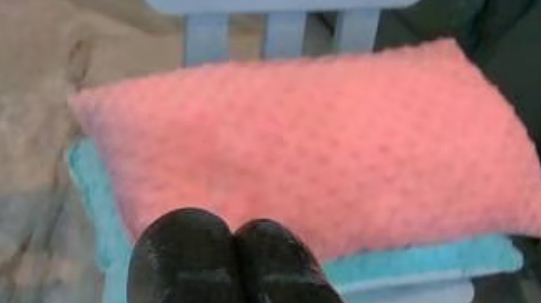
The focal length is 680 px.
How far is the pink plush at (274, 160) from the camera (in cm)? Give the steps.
Real size ~ 41.3 cm
Endpoints: (112, 176), (526, 136)
Apparent size = sqrt((526 - 112)**2 + (176 - 136)**2) = 416 px
Depth = focal length * real size / apparent size = 680 * 41.3 / 416 = 67.5 cm
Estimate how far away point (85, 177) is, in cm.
70.9
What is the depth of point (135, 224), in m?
0.587
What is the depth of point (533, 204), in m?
0.666
